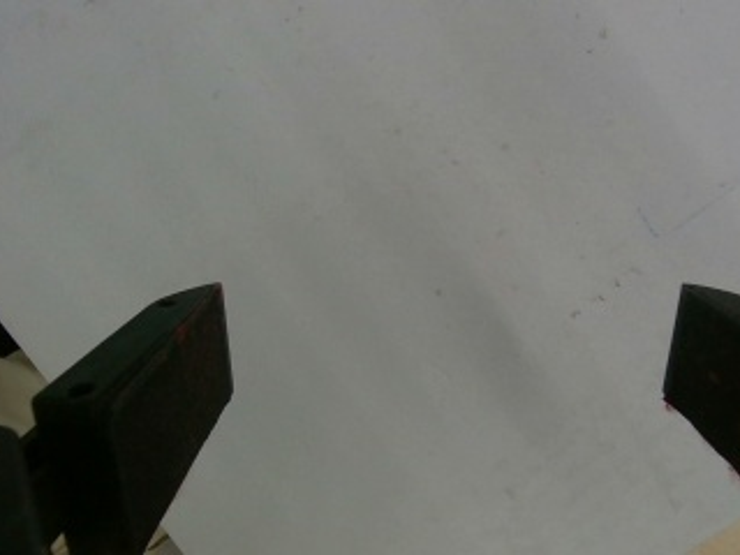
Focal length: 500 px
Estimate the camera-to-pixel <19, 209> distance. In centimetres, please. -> 22.5 cm
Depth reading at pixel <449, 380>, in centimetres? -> 21.0 cm
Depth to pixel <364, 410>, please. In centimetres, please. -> 21.6 cm
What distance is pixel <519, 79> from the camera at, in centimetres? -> 19.6 cm
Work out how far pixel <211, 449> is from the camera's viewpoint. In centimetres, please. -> 22.6 cm
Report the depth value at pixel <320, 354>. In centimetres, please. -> 21.6 cm
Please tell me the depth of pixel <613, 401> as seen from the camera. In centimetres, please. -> 20.3 cm
